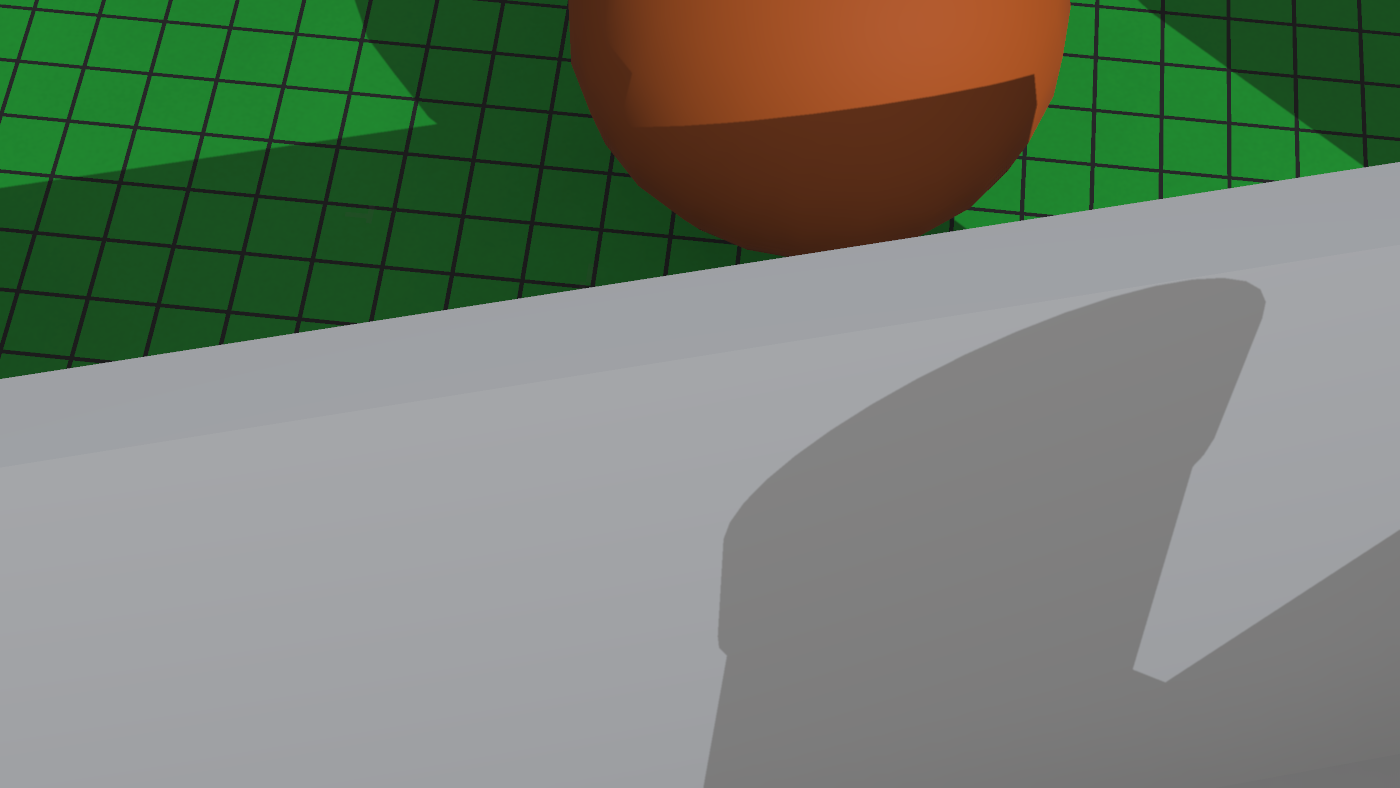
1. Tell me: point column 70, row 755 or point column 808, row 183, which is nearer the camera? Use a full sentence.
In the comparison between point column 70, row 755 and point column 808, row 183, the closer to the camera is point column 70, row 755.
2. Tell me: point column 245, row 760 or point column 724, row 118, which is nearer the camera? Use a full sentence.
In the comparison between point column 245, row 760 and point column 724, row 118, the closer to the camera is point column 245, row 760.
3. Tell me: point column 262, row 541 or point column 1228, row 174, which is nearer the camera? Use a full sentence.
In the comparison between point column 262, row 541 and point column 1228, row 174, the closer to the camera is point column 262, row 541.
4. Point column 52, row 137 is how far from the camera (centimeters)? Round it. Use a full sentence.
From the lens, point column 52, row 137 is about 34cm away.
